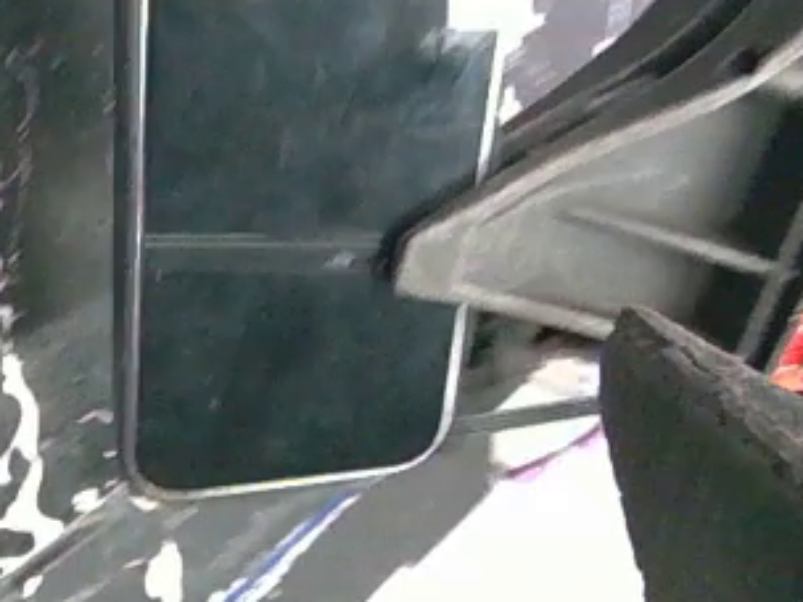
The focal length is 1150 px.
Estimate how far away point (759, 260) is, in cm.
23.6
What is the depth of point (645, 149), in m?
0.233
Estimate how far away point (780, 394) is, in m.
0.108
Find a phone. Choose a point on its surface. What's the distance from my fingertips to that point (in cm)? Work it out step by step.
Where the fingertips would meet: at (296, 321), depth ≈ 14.9 cm
Phone: at (313, 109), depth ≈ 21.3 cm
Ahead = object depth - fingertip depth = 21.3 - 14.9 = 6.4 cm
Right of the fingertips ≈ 0.2 cm
Down from the fingertips ≈ -3.2 cm
Straight-line distance = √(ahead² + right² + down²) = √(6.4² + 0.2² + (-3.2)²) = 7.2 cm
